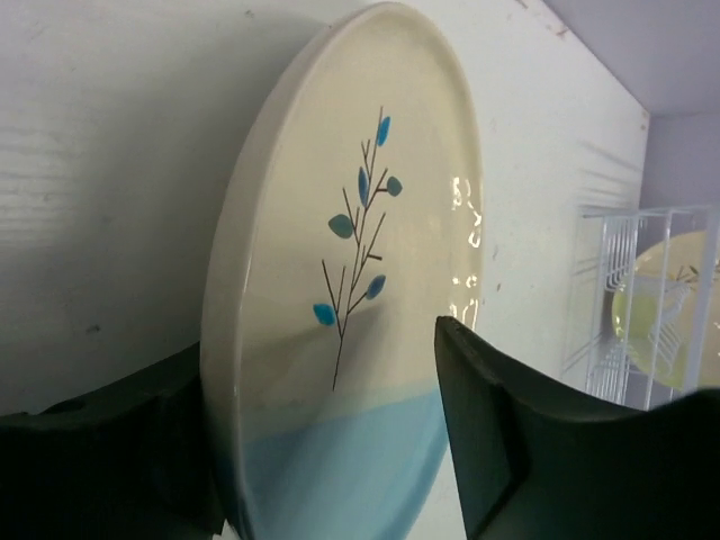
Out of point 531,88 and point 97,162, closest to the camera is point 97,162.
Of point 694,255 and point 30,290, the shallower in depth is point 30,290.
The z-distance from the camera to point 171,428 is 80 millimetres.
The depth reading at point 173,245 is 129 millimetres.
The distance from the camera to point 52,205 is 105 millimetres.
